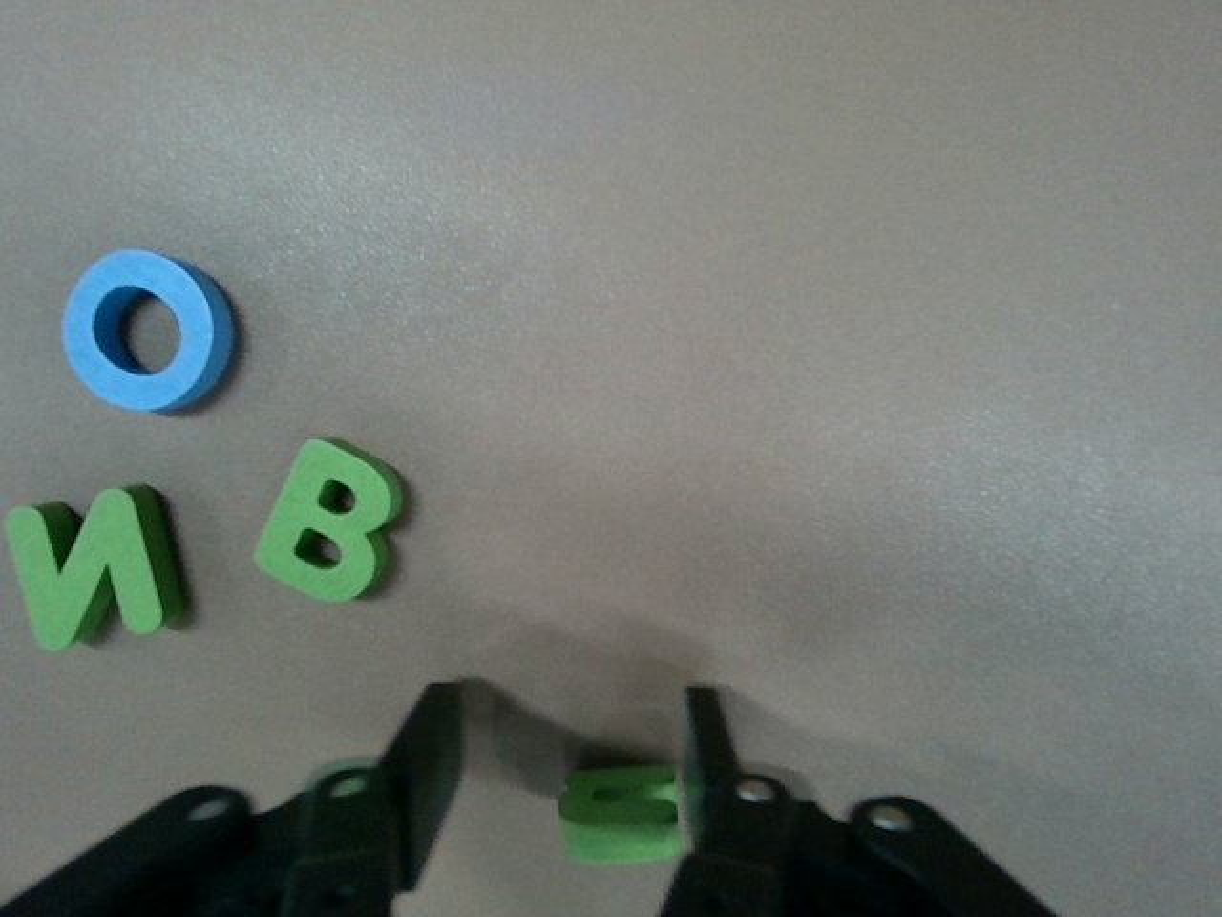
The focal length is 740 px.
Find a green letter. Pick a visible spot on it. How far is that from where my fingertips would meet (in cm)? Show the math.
Where the fingertips would meet: at (570, 746), depth ≈ 16.4 cm
Green letter: at (623, 810), depth ≈ 15.0 cm
Forward = object depth − fingertip depth = 15.0 − 16.4 = -1.4 cm
Right of the fingertips ≈ 1.2 cm
Down from the fingertips ≈ 0.8 cm
Total distance = √(forward² + right² + down²) = √((-1.4)² + 1.2² + 0.8²) = 2.0 cm
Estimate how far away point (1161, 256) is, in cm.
14.6
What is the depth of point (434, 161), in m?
0.15
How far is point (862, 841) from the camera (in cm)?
10.4
